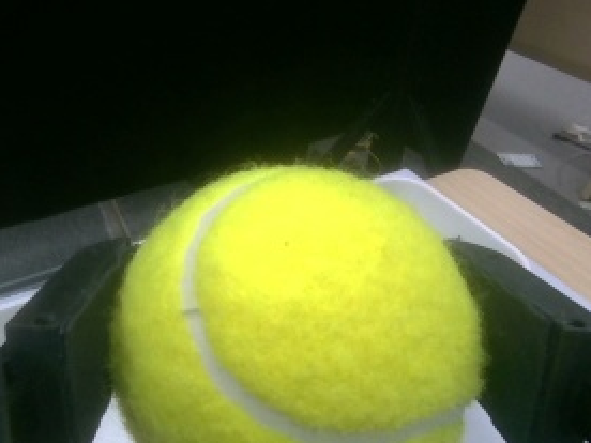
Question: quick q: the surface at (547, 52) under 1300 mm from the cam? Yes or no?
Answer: no

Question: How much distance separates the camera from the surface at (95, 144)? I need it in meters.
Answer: 1.062

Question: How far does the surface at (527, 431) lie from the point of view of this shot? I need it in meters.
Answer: 0.076

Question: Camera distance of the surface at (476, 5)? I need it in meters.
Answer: 1.214

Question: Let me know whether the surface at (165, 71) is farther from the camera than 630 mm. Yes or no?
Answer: yes

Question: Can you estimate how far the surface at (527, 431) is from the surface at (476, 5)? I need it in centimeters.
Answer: 133.4

